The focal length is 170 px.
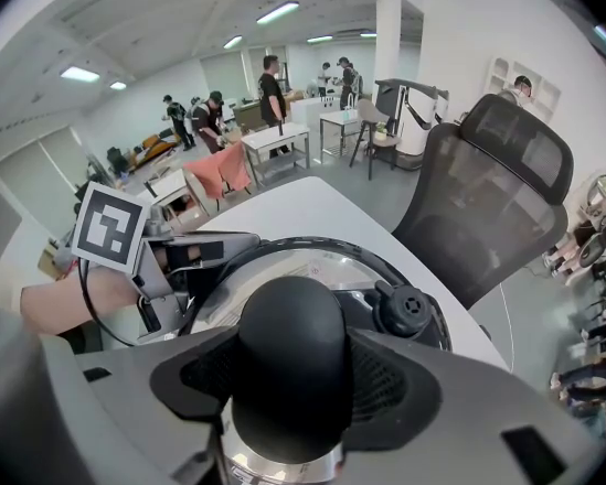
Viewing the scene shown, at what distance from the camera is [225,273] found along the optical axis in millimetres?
179

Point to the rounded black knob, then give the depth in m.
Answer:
(291, 343), 0.084 m

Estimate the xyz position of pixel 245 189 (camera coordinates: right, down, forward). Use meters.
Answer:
(-0.724, -0.684, 1.996)

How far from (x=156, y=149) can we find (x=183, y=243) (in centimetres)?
557.9

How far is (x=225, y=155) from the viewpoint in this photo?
4.956 feet

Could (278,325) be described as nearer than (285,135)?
Yes

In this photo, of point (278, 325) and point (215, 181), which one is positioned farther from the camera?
point (215, 181)

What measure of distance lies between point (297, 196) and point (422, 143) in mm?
2196

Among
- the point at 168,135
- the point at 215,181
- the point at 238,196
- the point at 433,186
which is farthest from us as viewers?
the point at 168,135

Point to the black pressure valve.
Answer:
[408, 310]

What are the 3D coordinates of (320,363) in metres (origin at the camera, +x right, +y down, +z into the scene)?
(0.010, 0.068, 0.081)

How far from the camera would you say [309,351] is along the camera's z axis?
83 mm

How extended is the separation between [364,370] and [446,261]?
2.247 ft

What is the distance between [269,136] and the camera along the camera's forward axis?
67.16 inches

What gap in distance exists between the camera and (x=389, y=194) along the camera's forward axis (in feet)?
5.658

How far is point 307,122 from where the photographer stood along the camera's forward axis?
12.334 feet

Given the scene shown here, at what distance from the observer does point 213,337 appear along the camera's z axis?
0.250ft

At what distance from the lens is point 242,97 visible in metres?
3.764

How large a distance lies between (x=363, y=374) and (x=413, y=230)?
66.3 centimetres
